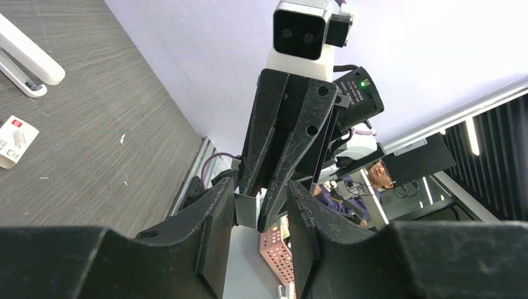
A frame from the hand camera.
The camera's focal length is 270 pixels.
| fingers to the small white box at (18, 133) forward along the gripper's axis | 0.123 meters |
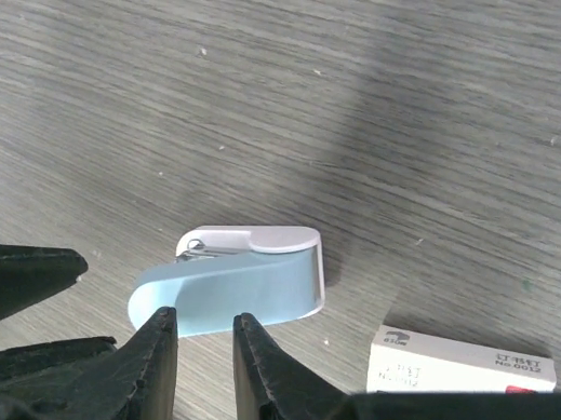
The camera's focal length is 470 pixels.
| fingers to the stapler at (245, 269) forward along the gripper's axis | 0.015 meters |
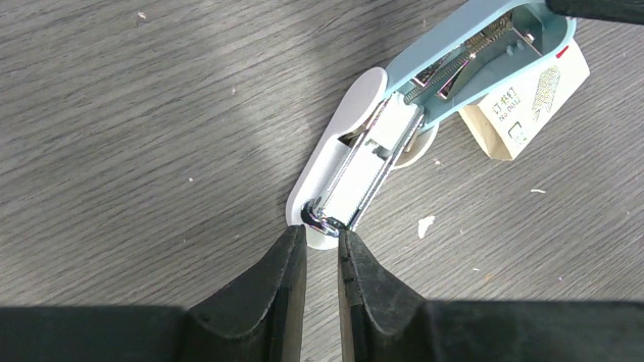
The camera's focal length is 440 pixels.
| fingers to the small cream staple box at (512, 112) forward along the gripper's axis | 0.052 meters |
